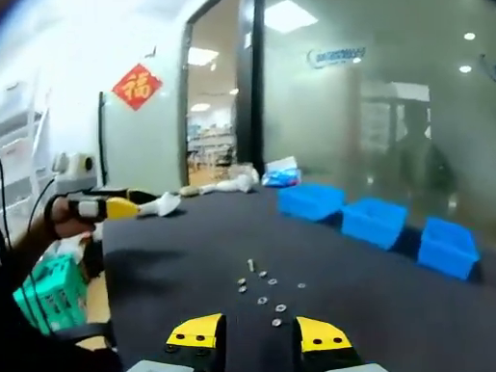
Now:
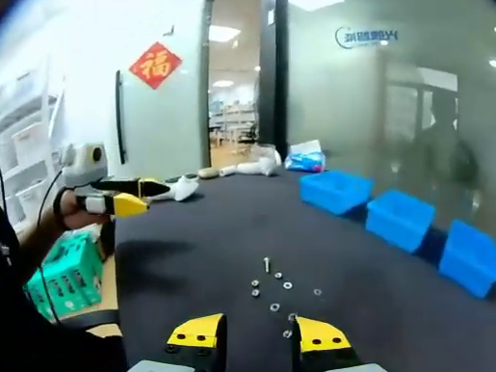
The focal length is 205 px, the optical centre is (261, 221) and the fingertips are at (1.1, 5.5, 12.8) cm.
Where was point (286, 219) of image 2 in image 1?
[266, 227]
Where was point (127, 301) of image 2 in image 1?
[119, 306]
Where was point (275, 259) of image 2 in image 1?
[259, 260]
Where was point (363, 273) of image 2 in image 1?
[343, 268]
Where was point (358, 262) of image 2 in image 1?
[338, 260]
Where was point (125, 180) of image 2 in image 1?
[114, 190]
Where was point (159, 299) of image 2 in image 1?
[151, 302]
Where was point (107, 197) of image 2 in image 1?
[100, 200]
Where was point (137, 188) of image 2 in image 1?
[126, 196]
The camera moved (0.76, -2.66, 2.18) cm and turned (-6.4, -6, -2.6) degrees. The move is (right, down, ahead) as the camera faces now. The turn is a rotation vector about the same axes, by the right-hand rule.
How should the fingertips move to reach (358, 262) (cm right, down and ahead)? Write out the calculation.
Same point in image 1: (338, 260)
Lens distortion: too large to triangulate
Depth by eye ~ 27.1 cm
Right of the camera ~ 14.2 cm
Down from the camera ~ 6.1 cm
Offset = (right, down, depth) - fingertips = (14.2, 6.1, 27.1) - (1.1, 5.5, 12.8) = (13.1, 0.6, 14.3) cm
Between the fingers? no
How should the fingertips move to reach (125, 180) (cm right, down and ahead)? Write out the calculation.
Same point in image 1: (114, 190)
Lens distortion: too large to triangulate
Depth by eye ~ 24.6 cm
Right of the camera ~ -19.8 cm
Down from the camera ~ -5.9 cm
Offset = (right, down, depth) - fingertips = (-19.8, -5.9, 24.6) - (1.1, 5.5, 12.8) = (-20.9, -11.4, 11.8) cm
Between the fingers? no
